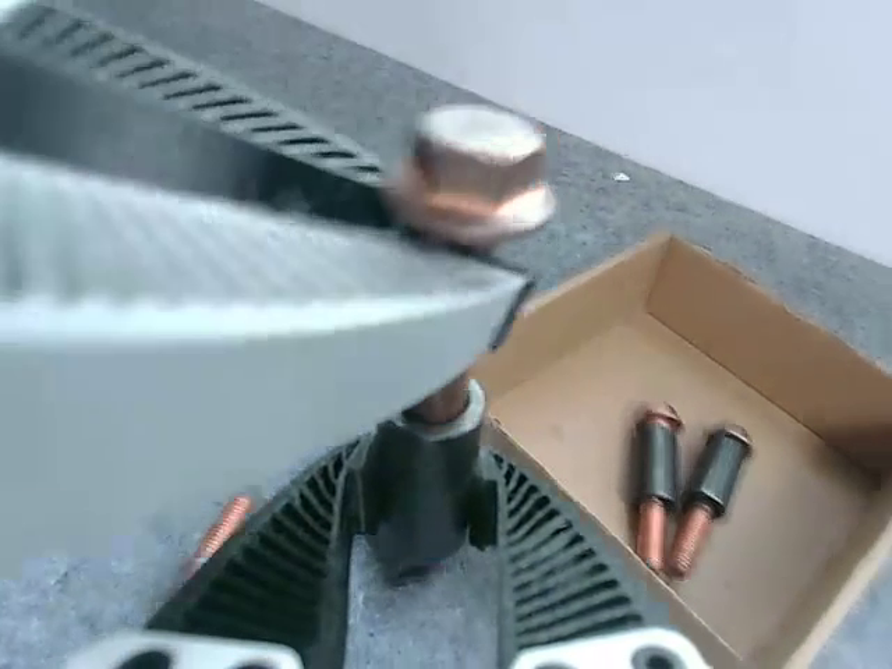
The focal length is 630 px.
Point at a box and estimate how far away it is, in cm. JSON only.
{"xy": [664, 324], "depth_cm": 34.1}
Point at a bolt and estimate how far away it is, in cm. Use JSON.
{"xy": [729, 446], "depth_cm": 26.4}
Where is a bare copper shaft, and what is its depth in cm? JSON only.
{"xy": [691, 535], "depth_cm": 24.1}
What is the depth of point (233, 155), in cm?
9.5
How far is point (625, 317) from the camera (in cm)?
33.8
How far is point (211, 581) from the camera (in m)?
0.082
